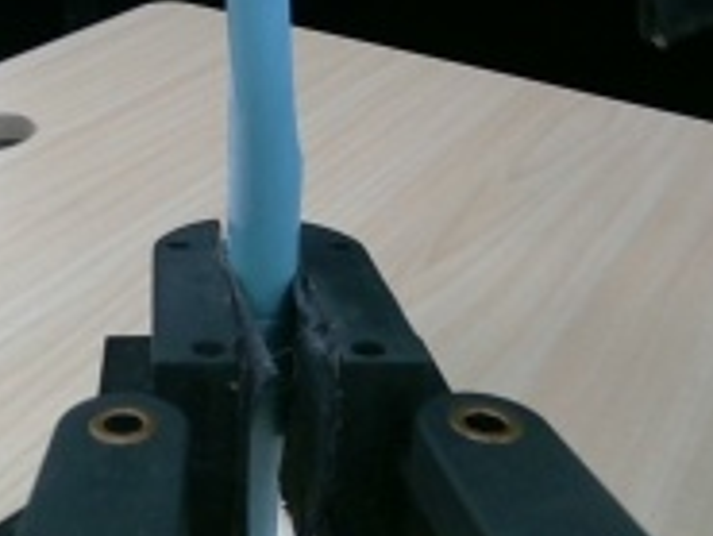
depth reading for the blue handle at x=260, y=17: 8 centimeters.
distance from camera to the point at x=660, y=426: 31 centimeters.
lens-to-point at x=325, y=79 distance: 54 centimeters.
